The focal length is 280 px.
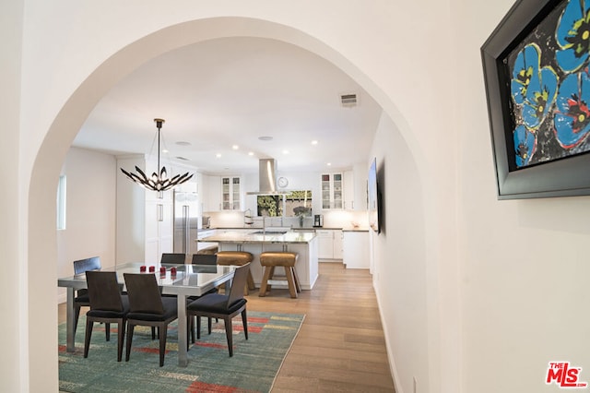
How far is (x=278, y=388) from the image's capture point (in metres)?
2.27

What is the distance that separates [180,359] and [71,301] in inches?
56.2

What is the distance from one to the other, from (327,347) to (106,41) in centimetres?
311

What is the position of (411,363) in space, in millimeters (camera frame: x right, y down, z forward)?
(723, 1031, 1714)

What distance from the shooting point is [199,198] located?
803 cm

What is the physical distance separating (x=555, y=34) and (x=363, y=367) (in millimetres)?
2794

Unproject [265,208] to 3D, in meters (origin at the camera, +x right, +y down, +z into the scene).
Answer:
(-0.93, 0.39, 8.58)

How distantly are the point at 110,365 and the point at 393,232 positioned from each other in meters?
2.93

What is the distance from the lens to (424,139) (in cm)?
98

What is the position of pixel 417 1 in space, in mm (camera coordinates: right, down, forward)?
(453, -724, 1026)

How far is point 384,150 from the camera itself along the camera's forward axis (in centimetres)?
292

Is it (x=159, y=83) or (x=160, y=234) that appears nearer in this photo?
(x=159, y=83)

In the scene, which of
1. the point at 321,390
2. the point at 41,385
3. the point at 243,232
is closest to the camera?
the point at 41,385

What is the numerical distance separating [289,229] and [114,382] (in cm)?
610

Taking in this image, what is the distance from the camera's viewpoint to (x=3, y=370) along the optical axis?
4.44ft

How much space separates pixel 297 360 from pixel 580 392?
262 cm

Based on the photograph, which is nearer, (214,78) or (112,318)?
(214,78)

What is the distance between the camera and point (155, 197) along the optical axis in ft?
19.4

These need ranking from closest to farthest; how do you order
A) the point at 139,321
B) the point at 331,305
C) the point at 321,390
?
the point at 321,390, the point at 139,321, the point at 331,305

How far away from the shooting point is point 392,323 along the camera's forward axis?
8.42ft

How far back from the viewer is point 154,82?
2.40 m

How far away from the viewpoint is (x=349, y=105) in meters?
2.89

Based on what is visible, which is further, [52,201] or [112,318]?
[112,318]
